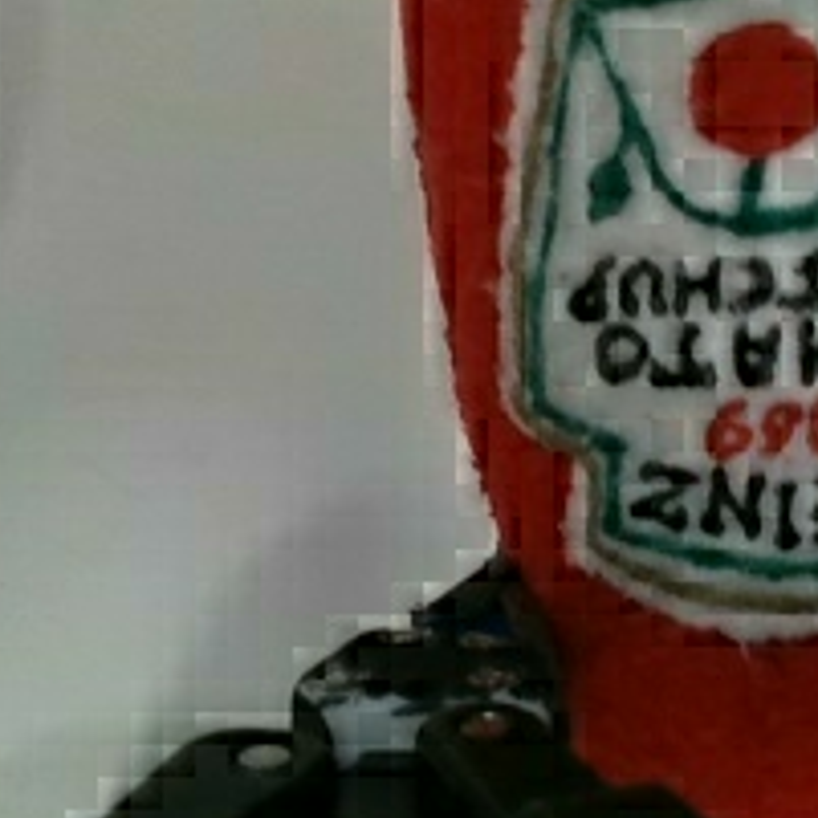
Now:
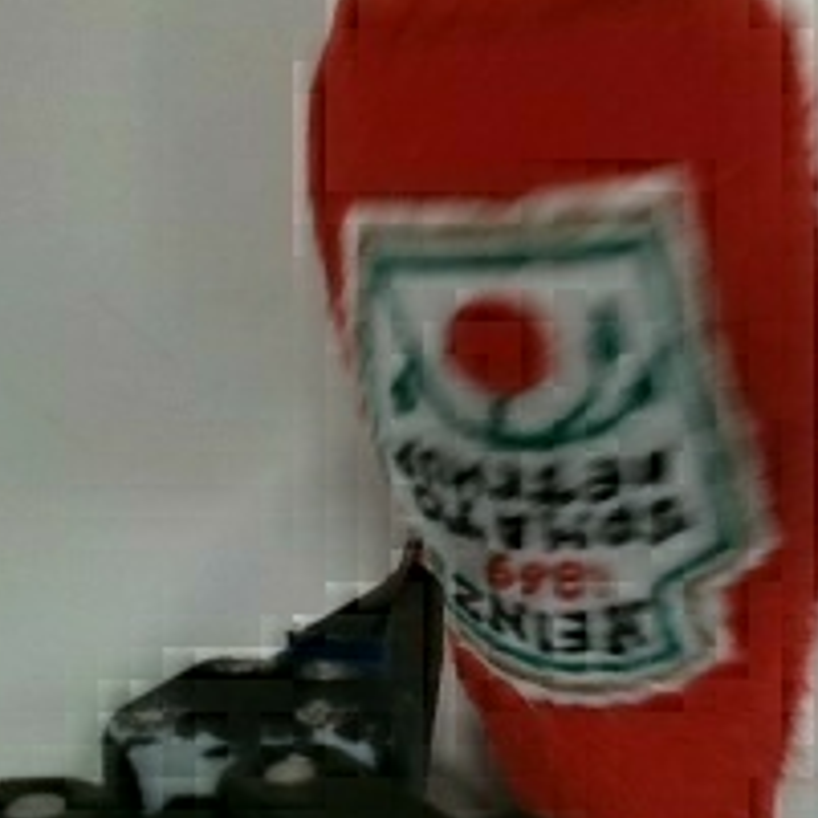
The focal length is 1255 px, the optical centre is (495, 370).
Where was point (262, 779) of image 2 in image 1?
on the gripper
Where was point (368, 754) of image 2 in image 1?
on the gripper
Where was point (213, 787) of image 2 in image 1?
on the gripper
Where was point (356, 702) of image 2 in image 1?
on the gripper
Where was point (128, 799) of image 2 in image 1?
on the gripper
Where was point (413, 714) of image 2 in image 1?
on the gripper
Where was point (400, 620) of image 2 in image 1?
on the gripper
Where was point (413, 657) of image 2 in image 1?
on the gripper
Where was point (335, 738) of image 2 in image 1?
on the gripper
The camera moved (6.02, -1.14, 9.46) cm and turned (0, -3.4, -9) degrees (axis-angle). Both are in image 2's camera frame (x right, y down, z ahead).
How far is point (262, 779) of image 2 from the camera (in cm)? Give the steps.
Match in image 1: it moves with the camera, so can't triangulate
Depth by eye ≈ 10.1 cm
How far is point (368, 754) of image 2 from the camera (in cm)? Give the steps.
Match in image 1: it moves with the camera, so can't triangulate
Depth by eye ≈ 10.8 cm
